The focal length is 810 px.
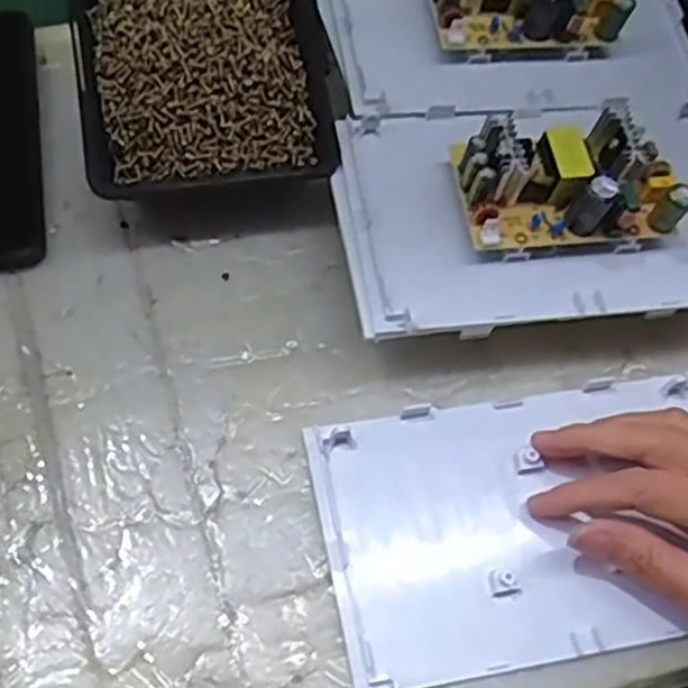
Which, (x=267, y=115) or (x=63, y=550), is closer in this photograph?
(x=63, y=550)

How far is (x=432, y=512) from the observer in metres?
0.366

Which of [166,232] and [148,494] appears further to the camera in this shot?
[166,232]

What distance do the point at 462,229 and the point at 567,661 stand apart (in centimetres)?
19.5

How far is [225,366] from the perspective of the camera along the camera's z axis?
388mm

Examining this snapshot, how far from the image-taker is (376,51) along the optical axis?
42.5 centimetres

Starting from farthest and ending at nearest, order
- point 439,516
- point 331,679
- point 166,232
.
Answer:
point 166,232 > point 439,516 > point 331,679

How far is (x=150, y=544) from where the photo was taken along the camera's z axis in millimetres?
344

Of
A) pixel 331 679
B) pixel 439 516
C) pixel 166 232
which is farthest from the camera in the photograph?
pixel 166 232

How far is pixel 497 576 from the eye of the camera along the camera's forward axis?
0.346m

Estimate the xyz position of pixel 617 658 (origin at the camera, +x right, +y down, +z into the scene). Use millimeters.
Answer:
(116, 133, 343)

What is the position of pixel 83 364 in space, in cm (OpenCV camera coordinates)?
(-12.4, 1.0, 38.0)

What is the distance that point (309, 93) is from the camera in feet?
1.344

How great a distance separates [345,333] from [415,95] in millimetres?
125

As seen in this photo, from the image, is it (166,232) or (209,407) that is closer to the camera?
(209,407)

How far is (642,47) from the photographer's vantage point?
458 millimetres

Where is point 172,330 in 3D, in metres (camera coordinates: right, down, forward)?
(-0.084, -0.006, 0.394)

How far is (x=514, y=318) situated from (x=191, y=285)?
0.522 ft

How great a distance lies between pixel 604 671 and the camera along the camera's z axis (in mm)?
341

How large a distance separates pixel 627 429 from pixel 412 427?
0.094m

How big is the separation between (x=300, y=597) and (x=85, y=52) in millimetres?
277

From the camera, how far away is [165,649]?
1.062 feet

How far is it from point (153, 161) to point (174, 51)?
0.053m
